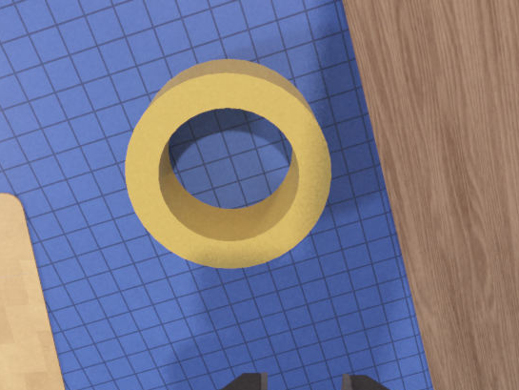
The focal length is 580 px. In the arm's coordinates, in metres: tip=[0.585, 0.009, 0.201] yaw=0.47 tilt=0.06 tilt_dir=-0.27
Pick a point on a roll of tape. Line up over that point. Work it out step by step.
Roll of tape: pixel (204, 221)
Where the gripper would land: (265, 129)
Gap right in the image ≈ -0.037 m
Gap up in the image ≈ -0.050 m
Image right, in the arm's axes = (cos(yaw), sin(yaw)) = (cos(0.47), sin(0.47)) = (0.892, 0.453)
Image up, in the arm's axes = (-sin(yaw), cos(yaw)) = (-0.453, 0.892)
Move = gap right × image right + gap up × image up = -0.037 × (0.892, 0.453) + (-0.050) × (-0.453, 0.892) = (-0.010, -0.061) m
Target = tip + move = (0.585, 0.009) + (-0.010, -0.061) = (0.575, -0.052) m
Distance to move = √((-0.010)² + (-0.061)²) = 0.062 m
Lined up before moving (within 0.02 m)? 0.062 ≥ 0.02, so no
